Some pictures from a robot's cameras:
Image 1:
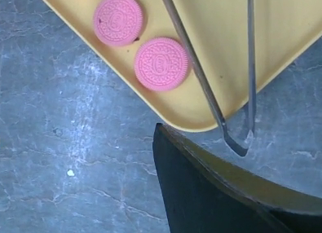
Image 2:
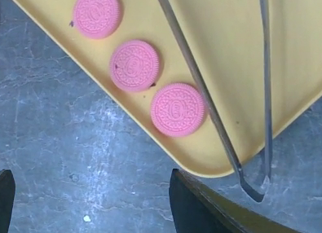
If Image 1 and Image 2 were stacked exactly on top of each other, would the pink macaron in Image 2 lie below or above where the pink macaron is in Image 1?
below

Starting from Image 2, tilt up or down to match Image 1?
down

